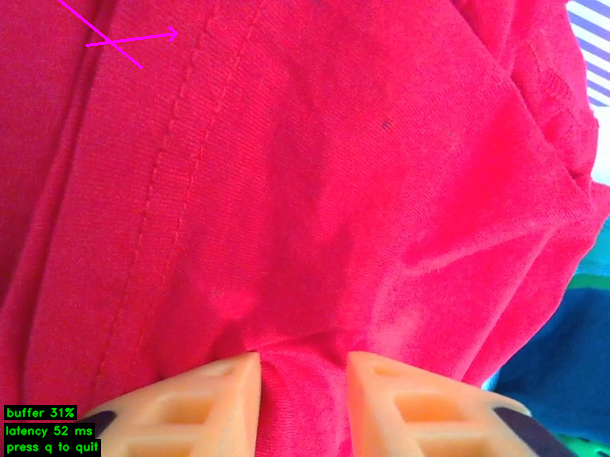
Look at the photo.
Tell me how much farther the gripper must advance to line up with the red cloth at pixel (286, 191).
0.013 m.
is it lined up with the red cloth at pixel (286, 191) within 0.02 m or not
Nope.
